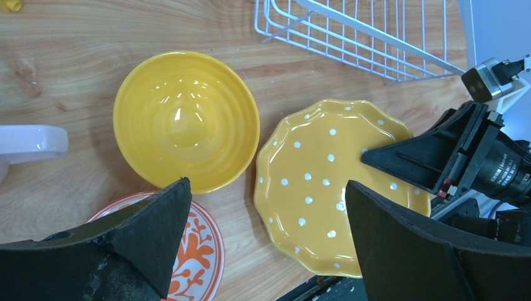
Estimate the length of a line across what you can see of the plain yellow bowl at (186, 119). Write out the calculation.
Actual size ≈ 12.6 cm
Opposite edges: (112, 109), (259, 134)
Size in the image = √((259 - 112)² + (134 - 109)²) = 149 px
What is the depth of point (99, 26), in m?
0.249
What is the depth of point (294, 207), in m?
0.309
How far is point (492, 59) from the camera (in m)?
0.281
